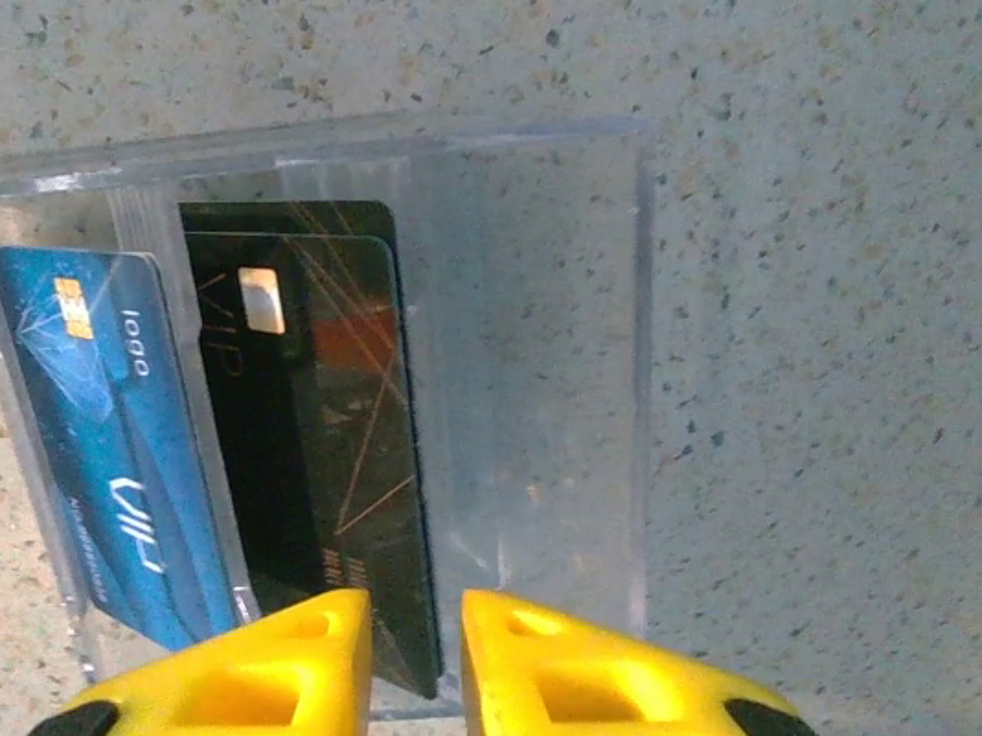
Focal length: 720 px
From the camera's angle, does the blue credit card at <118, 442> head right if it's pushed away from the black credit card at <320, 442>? no
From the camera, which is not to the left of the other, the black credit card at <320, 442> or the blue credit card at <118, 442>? the black credit card
